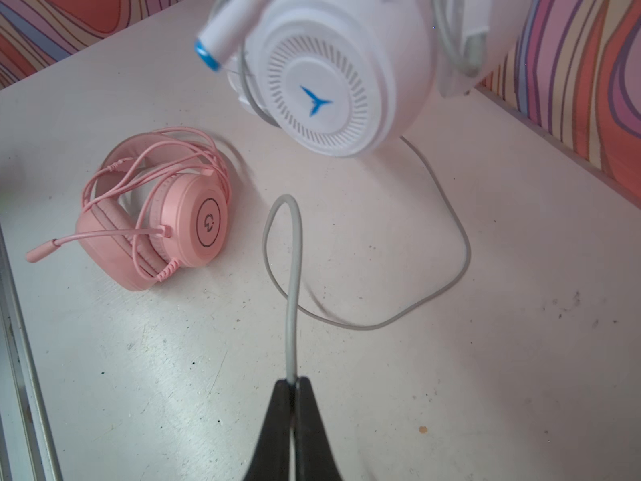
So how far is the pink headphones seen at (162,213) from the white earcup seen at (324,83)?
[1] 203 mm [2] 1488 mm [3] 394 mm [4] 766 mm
[1] 203 mm
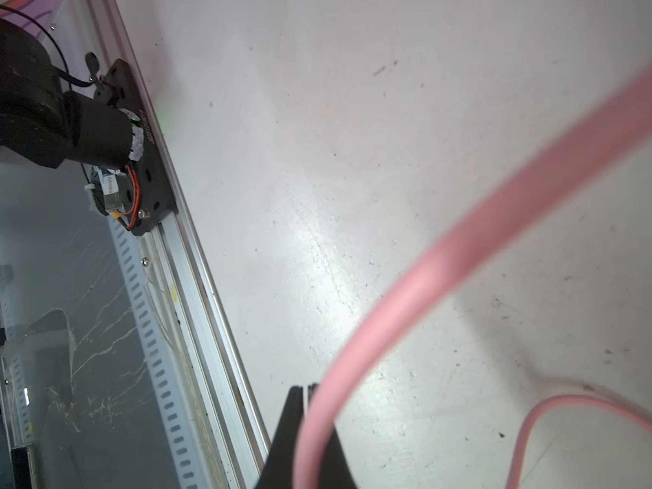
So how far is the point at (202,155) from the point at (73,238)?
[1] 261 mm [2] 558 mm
[1] 261 mm
